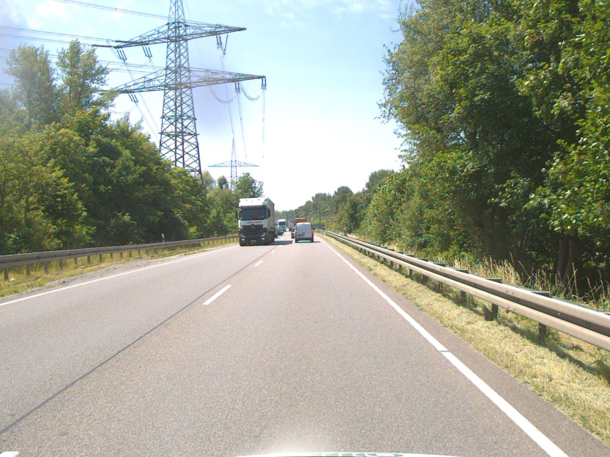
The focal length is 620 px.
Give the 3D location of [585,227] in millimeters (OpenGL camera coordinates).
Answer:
(6583, 9, -14275)

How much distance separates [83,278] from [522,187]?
41.8 ft

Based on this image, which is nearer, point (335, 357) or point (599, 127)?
point (335, 357)

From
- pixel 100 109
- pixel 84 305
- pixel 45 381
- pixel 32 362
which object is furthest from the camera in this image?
pixel 100 109

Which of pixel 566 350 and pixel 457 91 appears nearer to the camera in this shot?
pixel 566 350

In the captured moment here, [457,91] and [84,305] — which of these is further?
[457,91]

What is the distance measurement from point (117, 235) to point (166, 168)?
20.8 m

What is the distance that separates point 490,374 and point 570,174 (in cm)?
841

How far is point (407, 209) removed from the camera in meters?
36.3

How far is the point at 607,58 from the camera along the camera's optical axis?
10.3 meters

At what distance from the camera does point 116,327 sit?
9422mm

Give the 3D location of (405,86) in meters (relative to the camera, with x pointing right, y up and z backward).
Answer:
(3.58, 4.82, -21.77)

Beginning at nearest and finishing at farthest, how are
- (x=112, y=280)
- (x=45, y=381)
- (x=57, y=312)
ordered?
(x=45, y=381) → (x=57, y=312) → (x=112, y=280)

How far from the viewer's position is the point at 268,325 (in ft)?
31.5

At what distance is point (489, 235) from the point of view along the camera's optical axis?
2252 cm

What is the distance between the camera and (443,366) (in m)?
6.67

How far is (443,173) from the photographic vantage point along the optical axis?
1887 cm

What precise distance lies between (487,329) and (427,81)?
13705mm

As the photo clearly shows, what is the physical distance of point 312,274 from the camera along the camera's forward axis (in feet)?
64.5

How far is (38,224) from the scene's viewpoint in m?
31.2

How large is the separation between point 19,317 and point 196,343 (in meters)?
4.29

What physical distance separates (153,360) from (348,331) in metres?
3.08

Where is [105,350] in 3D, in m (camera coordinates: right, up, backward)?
(-2.47, -1.44, -7.71)
